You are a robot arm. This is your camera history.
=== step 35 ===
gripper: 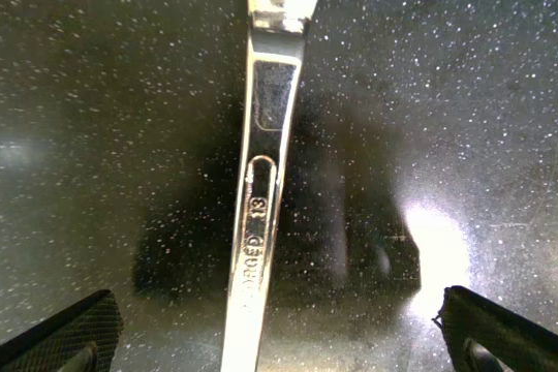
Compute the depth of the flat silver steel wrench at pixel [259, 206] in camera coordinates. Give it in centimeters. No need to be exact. 10 cm
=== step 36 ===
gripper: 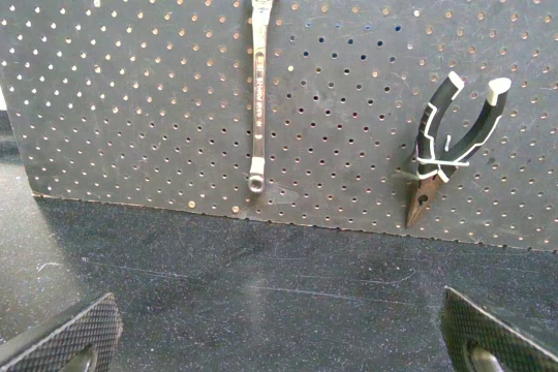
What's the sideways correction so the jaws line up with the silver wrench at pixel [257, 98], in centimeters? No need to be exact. left: 3 cm
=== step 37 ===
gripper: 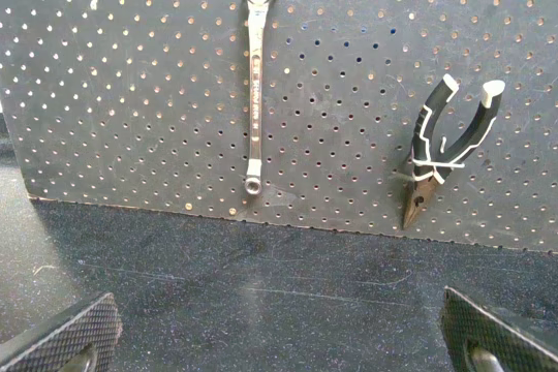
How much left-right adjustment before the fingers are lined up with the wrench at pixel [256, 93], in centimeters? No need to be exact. left: 3 cm
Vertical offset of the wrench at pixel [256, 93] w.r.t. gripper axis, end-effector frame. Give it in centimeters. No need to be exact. up: 1 cm
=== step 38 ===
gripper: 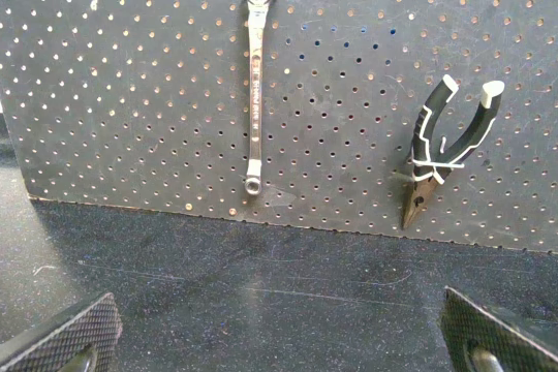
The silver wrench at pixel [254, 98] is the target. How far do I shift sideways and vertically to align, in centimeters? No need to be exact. left: 3 cm, up: 1 cm
